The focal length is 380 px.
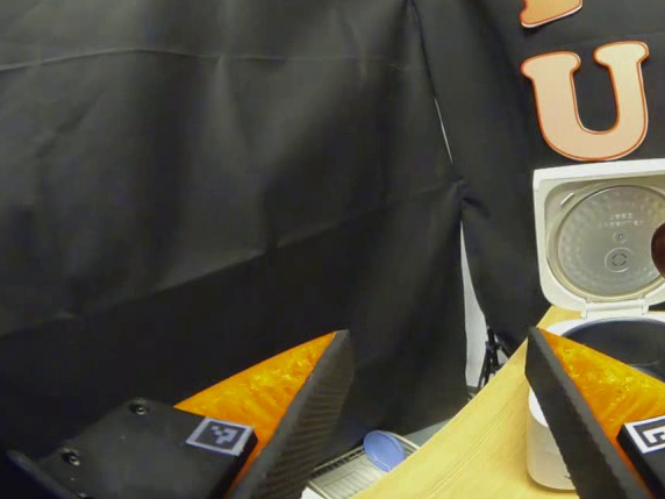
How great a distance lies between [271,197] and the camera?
0.68 m

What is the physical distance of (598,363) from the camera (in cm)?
10.0

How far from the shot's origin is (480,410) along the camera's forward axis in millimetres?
518

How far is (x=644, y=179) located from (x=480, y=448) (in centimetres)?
47.0

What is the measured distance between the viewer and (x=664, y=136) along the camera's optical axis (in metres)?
0.51

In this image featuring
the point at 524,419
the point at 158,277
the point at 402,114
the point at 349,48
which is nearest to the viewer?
the point at 524,419

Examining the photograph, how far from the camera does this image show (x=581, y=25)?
56.2cm

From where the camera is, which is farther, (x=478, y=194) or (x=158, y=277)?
(x=478, y=194)

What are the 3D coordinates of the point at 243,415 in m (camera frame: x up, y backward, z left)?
(-0.056, -0.099, 0.029)

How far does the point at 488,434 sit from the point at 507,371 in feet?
0.59

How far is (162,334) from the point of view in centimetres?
57.9

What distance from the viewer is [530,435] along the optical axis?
12.03 inches

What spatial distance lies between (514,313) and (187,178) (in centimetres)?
99.0

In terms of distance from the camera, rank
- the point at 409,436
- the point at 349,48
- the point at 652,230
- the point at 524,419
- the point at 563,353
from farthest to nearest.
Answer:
1. the point at 409,436
2. the point at 349,48
3. the point at 524,419
4. the point at 652,230
5. the point at 563,353

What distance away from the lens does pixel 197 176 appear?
1.927ft

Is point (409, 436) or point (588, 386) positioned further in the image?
point (409, 436)

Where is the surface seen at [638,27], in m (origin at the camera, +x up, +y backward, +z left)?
(0.525, -0.448, -0.628)

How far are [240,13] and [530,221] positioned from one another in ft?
3.05

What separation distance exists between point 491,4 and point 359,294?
941 millimetres

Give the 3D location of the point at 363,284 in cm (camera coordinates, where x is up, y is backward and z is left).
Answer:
(-9.1, -84.7, -6.8)

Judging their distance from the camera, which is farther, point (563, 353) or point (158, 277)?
point (158, 277)

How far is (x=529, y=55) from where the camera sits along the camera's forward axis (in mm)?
713

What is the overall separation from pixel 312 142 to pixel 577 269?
0.55 metres
